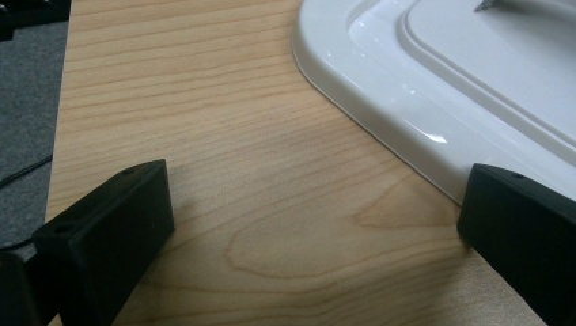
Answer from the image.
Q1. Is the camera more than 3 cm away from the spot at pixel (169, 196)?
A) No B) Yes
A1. B

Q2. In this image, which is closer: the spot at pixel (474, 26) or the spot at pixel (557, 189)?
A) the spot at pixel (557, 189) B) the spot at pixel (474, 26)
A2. A

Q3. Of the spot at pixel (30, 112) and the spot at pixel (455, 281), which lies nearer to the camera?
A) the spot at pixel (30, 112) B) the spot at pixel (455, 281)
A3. B

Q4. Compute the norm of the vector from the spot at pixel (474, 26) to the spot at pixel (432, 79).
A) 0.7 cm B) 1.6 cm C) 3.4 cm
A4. C

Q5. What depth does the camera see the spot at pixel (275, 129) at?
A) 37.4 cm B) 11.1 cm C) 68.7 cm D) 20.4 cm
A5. B

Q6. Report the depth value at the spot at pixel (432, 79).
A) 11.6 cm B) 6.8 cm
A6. A

